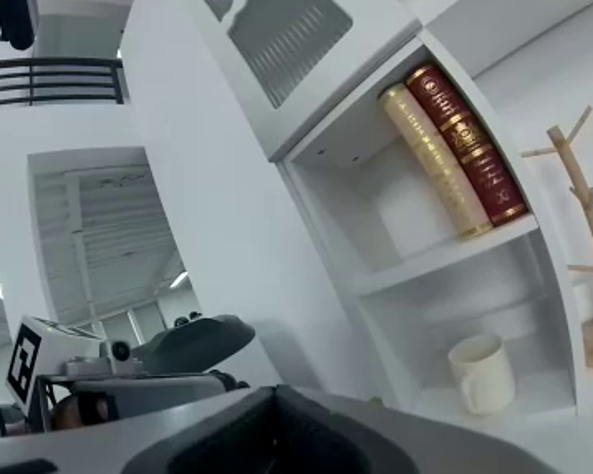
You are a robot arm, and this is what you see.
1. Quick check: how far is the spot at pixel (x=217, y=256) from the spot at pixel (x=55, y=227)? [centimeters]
200.0cm
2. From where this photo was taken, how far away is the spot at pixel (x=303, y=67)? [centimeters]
34.8cm
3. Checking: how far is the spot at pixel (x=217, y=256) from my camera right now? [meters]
1.088m
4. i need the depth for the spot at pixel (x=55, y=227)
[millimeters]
1757mm
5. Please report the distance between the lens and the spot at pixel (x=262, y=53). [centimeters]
39.1cm
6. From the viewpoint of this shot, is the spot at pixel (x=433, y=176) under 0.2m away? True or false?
false
